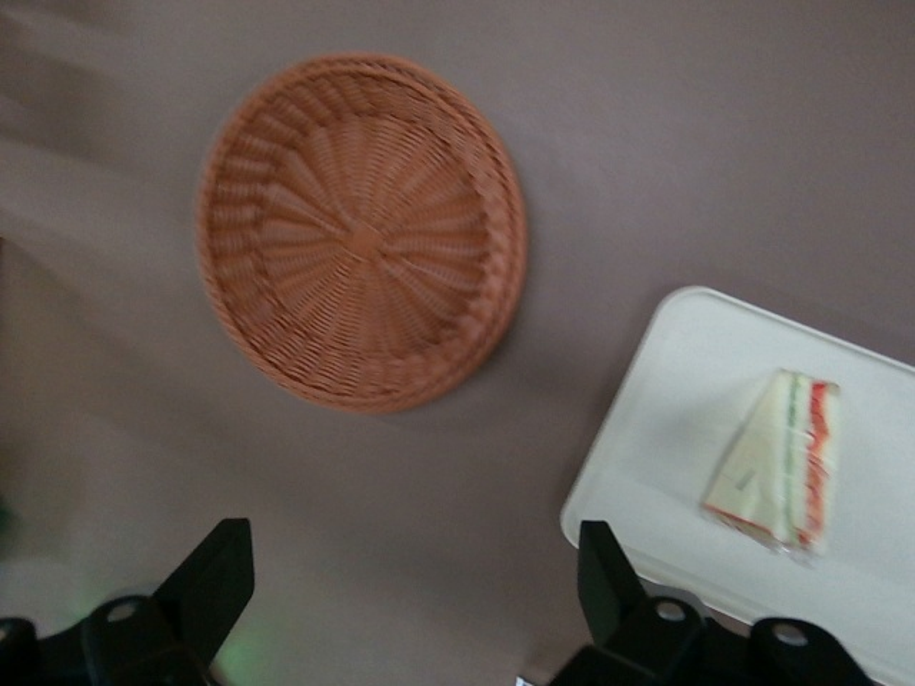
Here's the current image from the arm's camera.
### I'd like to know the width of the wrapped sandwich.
0.085 meters

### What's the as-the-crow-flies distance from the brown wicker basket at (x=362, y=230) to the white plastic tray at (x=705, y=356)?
0.321 meters

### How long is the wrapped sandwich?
0.143 meters

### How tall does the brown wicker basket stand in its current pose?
0.062 meters

